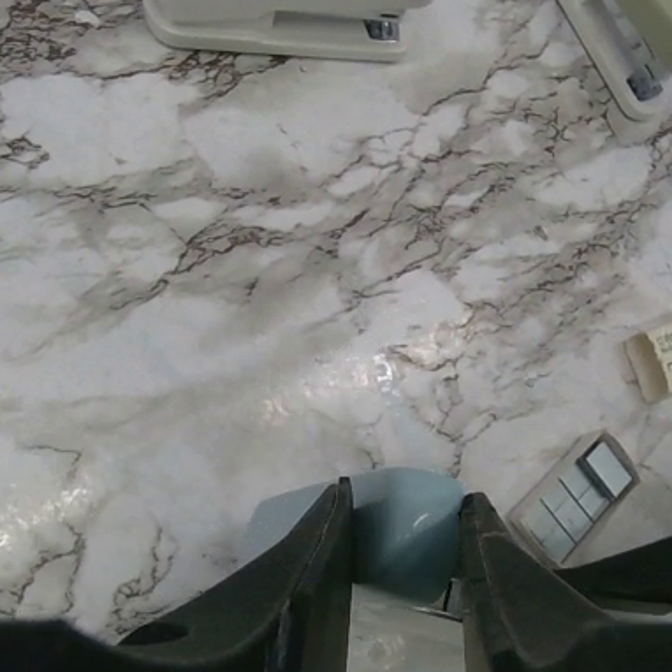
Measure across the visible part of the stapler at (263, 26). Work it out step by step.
Actual size ≈ 9.9 cm
Edge pixels: (150, 26), (400, 26)
Apparent size = 400 − 150 = 250 px
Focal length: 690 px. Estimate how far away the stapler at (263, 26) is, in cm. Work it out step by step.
Distance from the camera = focal length × actual size / apparent size = 690 × 9.9 / 250 = 27.3 cm
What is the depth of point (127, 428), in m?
0.23
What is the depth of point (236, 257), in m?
0.25
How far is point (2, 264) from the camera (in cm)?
22.3
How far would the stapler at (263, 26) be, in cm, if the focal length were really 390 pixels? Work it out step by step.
Distance from the camera = focal length × actual size / apparent size = 390 × 9.9 / 250 = 15.4 cm
